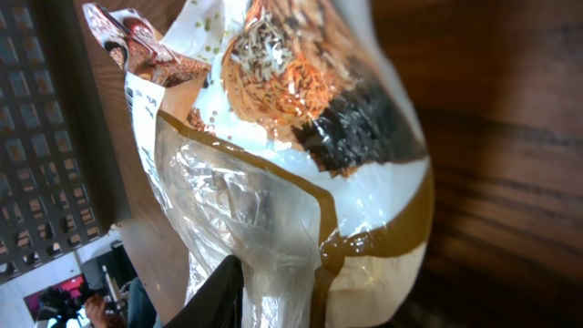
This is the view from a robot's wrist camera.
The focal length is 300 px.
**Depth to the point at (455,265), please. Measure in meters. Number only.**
0.062

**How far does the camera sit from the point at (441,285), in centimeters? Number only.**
6.6

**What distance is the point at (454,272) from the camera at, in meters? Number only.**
0.063

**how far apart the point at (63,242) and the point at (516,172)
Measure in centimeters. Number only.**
47.9

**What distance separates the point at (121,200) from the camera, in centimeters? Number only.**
40.8

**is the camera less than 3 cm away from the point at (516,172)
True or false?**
false

